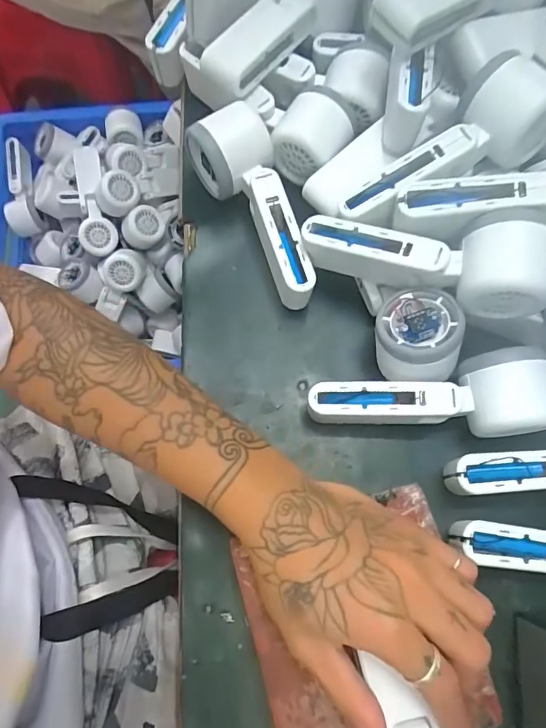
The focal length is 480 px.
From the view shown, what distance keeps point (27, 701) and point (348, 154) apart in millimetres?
514

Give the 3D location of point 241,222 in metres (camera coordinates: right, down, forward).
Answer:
(-0.027, -0.117, 0.406)

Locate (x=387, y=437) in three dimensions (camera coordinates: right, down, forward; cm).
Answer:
(8.6, 5.6, 35.6)

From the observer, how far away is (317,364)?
0.374 m

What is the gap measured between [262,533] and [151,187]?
24.71 inches

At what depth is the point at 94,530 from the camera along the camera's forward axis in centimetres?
44.8

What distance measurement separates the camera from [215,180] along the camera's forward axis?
0.396 m

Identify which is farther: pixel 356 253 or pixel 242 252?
pixel 242 252

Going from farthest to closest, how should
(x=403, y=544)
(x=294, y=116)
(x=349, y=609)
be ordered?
(x=294, y=116)
(x=403, y=544)
(x=349, y=609)

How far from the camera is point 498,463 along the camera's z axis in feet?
1.035

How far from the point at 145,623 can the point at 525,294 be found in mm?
462

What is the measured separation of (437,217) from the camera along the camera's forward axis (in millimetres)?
319

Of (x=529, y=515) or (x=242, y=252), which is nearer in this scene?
(x=529, y=515)

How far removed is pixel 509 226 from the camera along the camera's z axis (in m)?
0.299

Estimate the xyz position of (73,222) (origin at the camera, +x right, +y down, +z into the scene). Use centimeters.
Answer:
(-33.2, -23.4, 80.8)

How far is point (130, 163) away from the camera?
752 mm

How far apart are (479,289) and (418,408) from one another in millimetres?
85

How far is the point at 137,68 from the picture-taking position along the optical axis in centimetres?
92.8

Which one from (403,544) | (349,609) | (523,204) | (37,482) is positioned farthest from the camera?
(37,482)

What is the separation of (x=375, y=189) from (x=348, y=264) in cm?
5.3

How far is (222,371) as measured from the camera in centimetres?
37.9

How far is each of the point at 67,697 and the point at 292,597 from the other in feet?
0.942
